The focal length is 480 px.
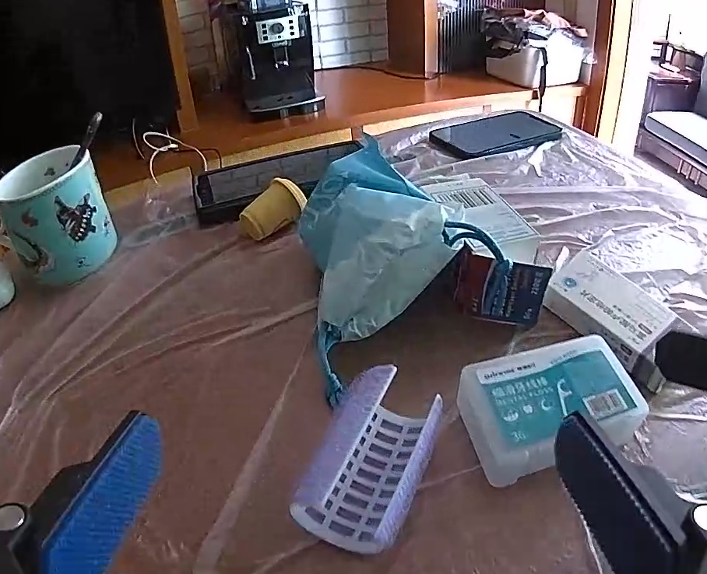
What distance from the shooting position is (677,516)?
62 mm

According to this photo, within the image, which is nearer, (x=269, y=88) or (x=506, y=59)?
(x=269, y=88)

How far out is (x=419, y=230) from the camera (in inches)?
8.87

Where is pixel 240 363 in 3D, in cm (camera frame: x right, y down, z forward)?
(-6.0, 4.1, 24.9)

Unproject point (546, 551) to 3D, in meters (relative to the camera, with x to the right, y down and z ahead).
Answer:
(0.079, 0.108, 0.162)

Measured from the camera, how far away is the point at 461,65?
5.380 ft

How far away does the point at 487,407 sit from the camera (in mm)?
193

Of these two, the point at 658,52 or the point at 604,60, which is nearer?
the point at 604,60

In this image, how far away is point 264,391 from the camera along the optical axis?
0.234m

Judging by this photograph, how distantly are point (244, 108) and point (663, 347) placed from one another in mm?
1468

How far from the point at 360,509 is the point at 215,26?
1.684 m

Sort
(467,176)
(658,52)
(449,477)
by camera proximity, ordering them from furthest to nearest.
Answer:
(658,52), (467,176), (449,477)

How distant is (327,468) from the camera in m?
0.162

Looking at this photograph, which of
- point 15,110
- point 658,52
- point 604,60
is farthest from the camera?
point 658,52

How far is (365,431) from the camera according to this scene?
175mm

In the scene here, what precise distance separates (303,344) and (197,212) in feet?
0.518

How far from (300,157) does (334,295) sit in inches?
8.19

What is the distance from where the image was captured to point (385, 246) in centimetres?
22.8

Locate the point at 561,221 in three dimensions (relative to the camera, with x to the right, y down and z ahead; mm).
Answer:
(159, -51, 342)

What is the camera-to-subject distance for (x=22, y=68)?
3.255 feet

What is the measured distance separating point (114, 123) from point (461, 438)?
4.516 ft

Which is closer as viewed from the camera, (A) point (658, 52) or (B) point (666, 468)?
(B) point (666, 468)

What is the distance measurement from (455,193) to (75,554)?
0.272 metres
